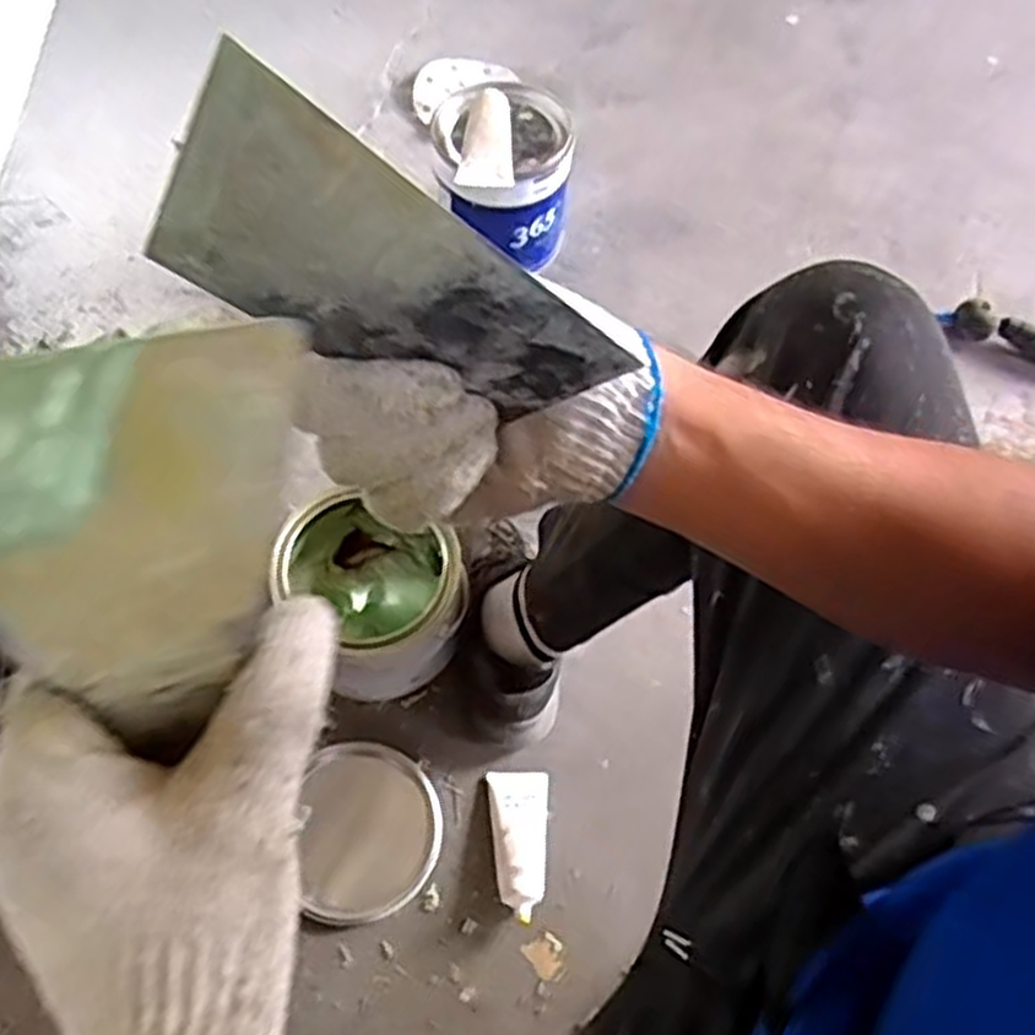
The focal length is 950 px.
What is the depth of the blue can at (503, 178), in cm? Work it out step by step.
Edge pixels: (508, 69), (508, 254)
Actual size ≈ 20.6 cm
Apparent size = 254 − 69 = 185 px
Distance = focal length × actual size ÷ apparent size = 950 × 20.6 ÷ 185 = 105.8 cm
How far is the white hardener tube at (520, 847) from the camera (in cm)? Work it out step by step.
Edge pixels: (525, 771), (525, 924)
Actual size ≈ 13.0 cm
Apparent size = 924 − 771 = 153 px
Distance = focal length × actual size ÷ apparent size = 950 × 13.0 ÷ 153 = 80.7 cm
